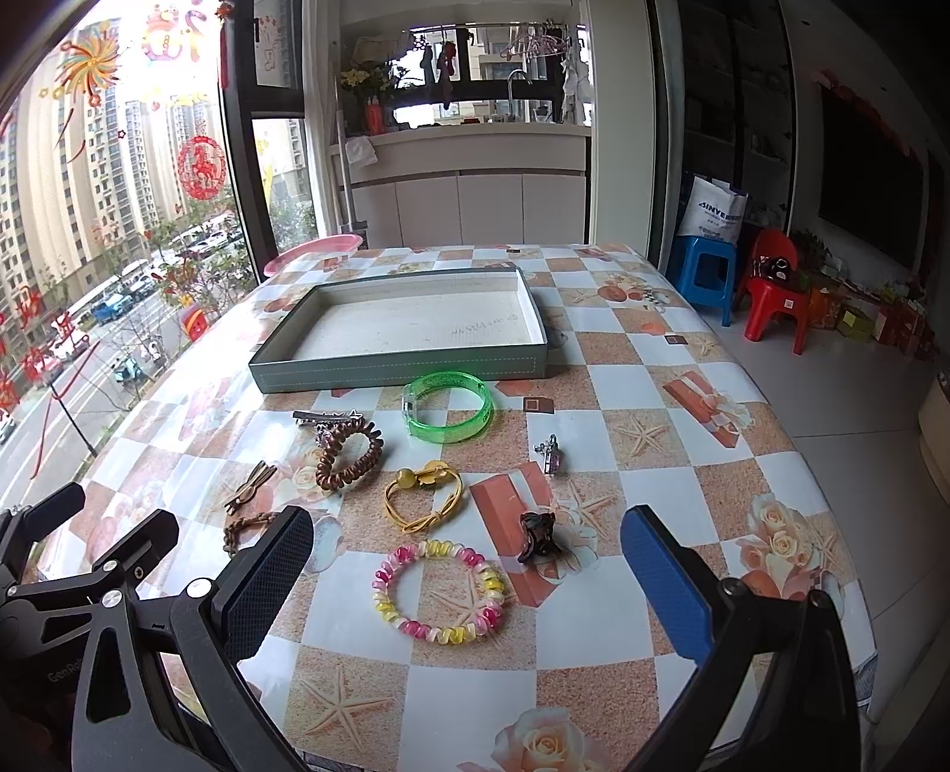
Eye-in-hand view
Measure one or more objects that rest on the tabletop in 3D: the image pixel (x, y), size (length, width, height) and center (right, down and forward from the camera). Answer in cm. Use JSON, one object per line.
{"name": "brown coiled hair tie", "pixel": [328, 480], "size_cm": [5.8, 3.6, 2.4], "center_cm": [-9.0, 4.9, 24.7]}

